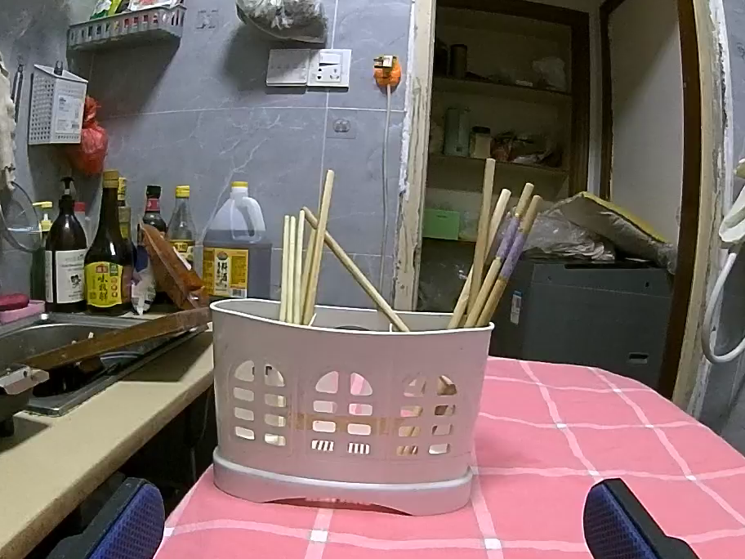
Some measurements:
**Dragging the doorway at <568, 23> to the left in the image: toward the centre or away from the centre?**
toward the centre

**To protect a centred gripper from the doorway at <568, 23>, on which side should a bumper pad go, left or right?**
right

